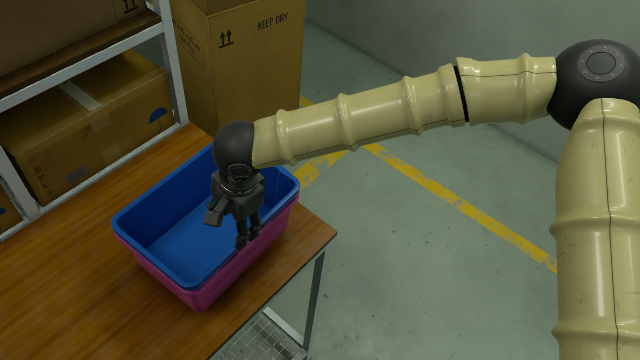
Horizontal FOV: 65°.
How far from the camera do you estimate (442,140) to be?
2684 mm

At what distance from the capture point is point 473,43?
2.567 metres

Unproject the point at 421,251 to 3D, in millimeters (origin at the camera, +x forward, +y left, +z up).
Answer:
(2233, -448, -316)

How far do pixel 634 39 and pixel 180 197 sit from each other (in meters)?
1.946

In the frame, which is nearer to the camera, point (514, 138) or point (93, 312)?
point (93, 312)

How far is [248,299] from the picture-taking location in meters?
1.110

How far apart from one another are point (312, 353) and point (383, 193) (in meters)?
0.852

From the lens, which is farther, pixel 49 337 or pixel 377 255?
pixel 377 255

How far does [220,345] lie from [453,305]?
1.294m

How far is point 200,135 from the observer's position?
1.408 metres

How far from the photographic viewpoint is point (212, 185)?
2.765 feet

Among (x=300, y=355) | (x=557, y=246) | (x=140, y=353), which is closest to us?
(x=557, y=246)

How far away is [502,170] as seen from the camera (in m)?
2.582

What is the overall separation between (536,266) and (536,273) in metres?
0.036

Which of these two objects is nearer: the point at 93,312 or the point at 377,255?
the point at 93,312

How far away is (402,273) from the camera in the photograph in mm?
2155

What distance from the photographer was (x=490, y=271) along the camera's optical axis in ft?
7.205

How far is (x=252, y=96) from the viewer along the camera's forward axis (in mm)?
2297

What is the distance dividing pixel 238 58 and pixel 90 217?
42.52 inches

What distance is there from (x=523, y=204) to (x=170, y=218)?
1.855m

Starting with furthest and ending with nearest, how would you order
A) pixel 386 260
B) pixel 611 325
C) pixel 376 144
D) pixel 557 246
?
pixel 376 144
pixel 386 260
pixel 557 246
pixel 611 325

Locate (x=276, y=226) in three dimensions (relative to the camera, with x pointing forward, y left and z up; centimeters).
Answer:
(115.0, 9.9, -10.6)

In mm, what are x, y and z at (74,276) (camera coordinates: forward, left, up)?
(1111, 539, -212)
